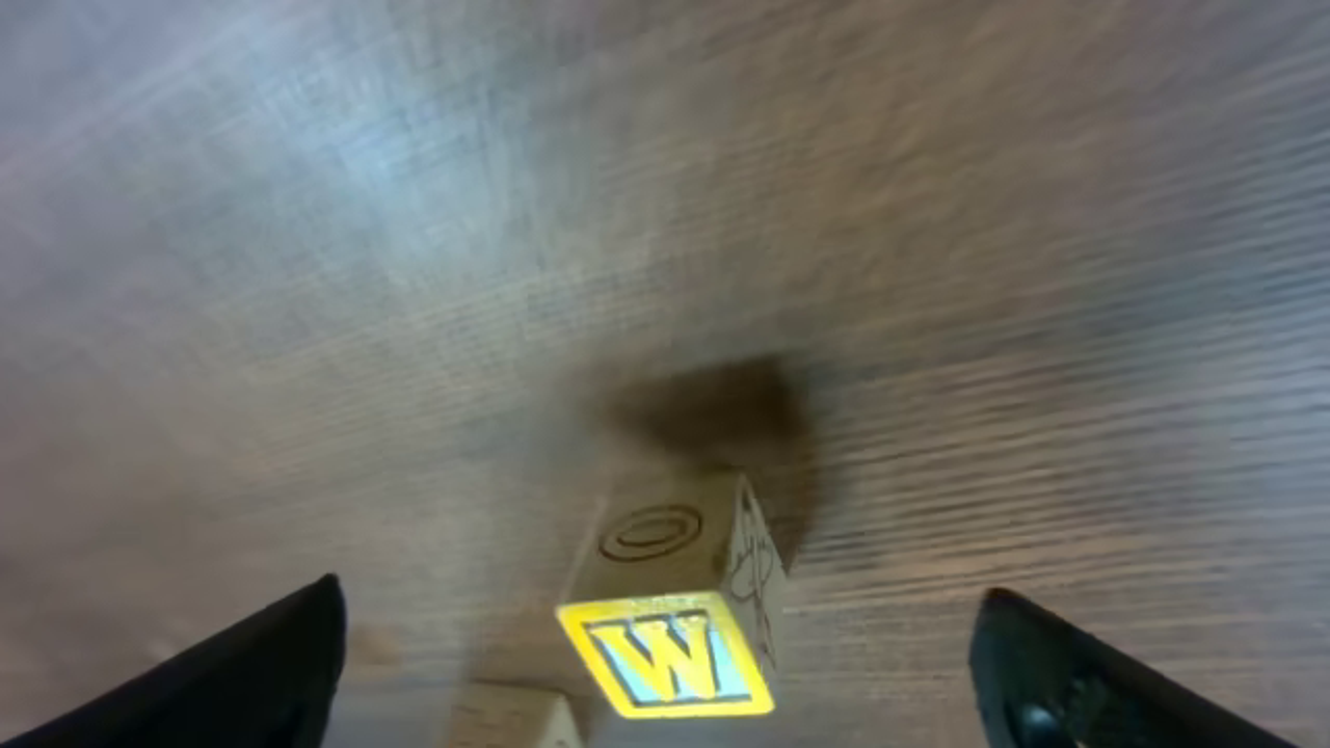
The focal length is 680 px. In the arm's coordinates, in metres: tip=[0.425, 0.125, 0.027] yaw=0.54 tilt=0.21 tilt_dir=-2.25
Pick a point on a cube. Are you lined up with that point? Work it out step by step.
Cube: pixel (676, 593)
Going straight down, the gripper lands at: (674, 556)
Offset right in the picture ≈ 0.001 m
Offset up in the picture ≈ -0.002 m
Picture right, in the arm's axes = (cos(yaw), sin(yaw)) = (cos(0.54), sin(0.54)) = (0.858, 0.514)
Picture up, in the arm's axes = (-sin(yaw), cos(yaw)) = (-0.514, 0.858)
Move = offset right × picture right + offset up × picture up = 0.001 × (0.858, 0.514) + (-0.002) × (-0.514, 0.858) = (0.002, -0.001) m
Target = tip + move = (0.425, 0.125) + (0.002, -0.001) = (0.427, 0.124) m
Distance to move = √(0.002² + (-0.001)²) = 0.002 m
Lined up (within 0.02 m)? 0.002 < 0.02, so yes
